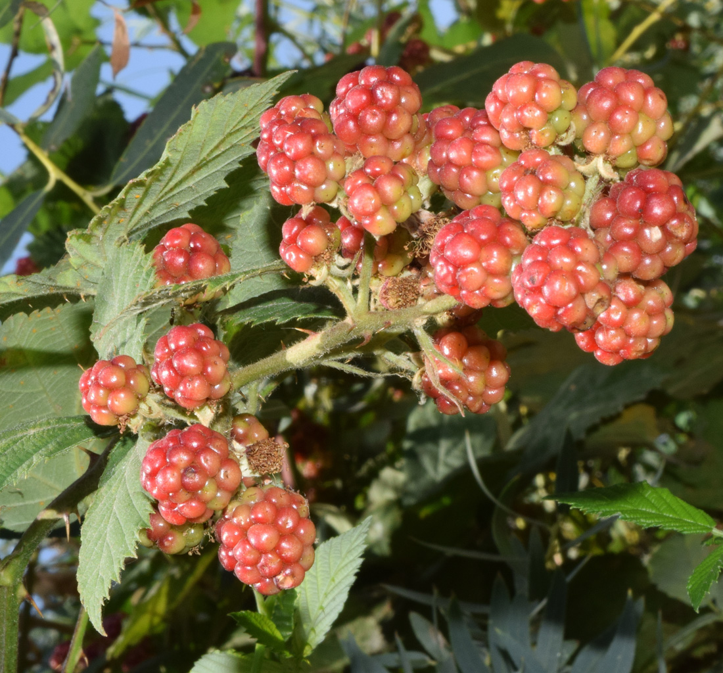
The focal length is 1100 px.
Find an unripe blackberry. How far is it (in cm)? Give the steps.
Position in the image: (646, 223)
Edges: (637, 168), (652, 278)
Size in the image = √((652 − 637)² + (278 − 168)²) = 111 px
Physical size ≈ 1.8 cm
Depth = focal length × physical size ÷ size in the image = 1100 × 1.8 ÷ 111 = 17.8 cm
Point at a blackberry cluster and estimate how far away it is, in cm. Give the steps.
Position in the image: (508, 209)
Edges: (262, 165), (693, 241)
Size in the image = √((693 − 262)² + (241 − 165)²) = 438 px
Physical size ≈ 7.3 cm
Depth = focal length × physical size ÷ size in the image = 1100 × 7.3 ÷ 438 = 18.3 cm
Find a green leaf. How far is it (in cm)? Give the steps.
Position in the image: (177, 175)
Edges: (75, 266), (286, 75)
Size in the image = √((286 − 75)² + (266 − 75)²) = 285 px
Physical size ≈ 5.4 cm
Depth = focal length × physical size ÷ size in the image = 1100 × 5.4 ÷ 285 = 20.8 cm
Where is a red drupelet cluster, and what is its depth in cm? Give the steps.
Position in the image: (301, 152)
Edges: (286, 96), (312, 202)
Size in the image = √((312 − 286)² + (202 − 96)²) = 109 px
Physical size ≈ 1.9 cm
Depth = focal length × physical size ÷ size in the image = 1100 × 1.9 ÷ 109 = 19.2 cm
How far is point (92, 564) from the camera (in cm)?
20.1
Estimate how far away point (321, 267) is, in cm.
19.4
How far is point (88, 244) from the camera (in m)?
0.214
